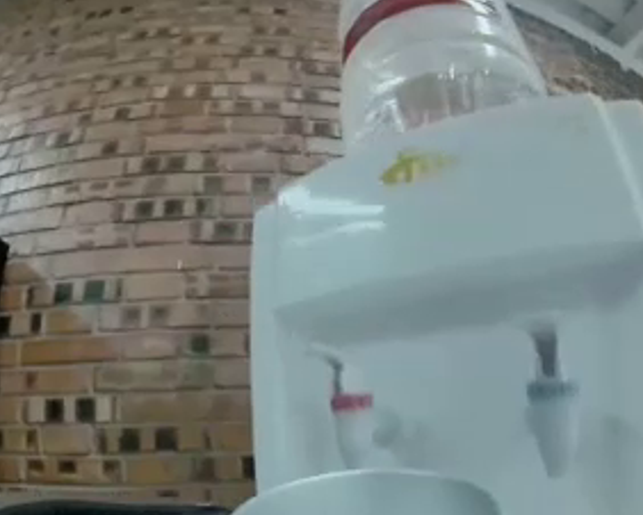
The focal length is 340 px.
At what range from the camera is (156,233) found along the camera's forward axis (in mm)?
733

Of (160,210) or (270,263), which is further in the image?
(160,210)

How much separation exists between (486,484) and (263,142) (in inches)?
33.35

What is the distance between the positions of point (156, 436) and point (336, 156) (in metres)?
0.730

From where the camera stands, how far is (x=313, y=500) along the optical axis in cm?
8.2

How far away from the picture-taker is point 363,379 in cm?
22.5

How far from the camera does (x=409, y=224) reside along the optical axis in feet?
0.692

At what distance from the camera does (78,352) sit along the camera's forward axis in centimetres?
61.3

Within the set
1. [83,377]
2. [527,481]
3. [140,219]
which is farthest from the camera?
[140,219]

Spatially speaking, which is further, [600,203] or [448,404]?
[448,404]

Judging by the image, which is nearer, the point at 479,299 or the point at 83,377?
the point at 479,299

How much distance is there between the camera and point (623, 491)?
0.110 m

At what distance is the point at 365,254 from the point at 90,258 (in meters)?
0.705

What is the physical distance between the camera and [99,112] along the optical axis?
34.11 inches

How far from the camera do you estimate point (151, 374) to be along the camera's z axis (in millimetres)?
609

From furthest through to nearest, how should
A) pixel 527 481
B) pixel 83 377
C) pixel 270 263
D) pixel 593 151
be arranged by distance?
1. pixel 83 377
2. pixel 270 263
3. pixel 593 151
4. pixel 527 481

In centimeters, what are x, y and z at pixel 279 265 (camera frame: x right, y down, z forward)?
(-3.1, 0.5, 26.1)

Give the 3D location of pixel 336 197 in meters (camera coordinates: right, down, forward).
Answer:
(0.010, -0.043, 0.252)

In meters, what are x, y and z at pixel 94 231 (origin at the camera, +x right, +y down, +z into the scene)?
(-0.493, -0.083, 0.724)

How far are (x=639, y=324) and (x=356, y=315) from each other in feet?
0.560

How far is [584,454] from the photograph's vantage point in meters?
0.133

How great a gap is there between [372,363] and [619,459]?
0.166m

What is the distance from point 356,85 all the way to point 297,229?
22.6cm
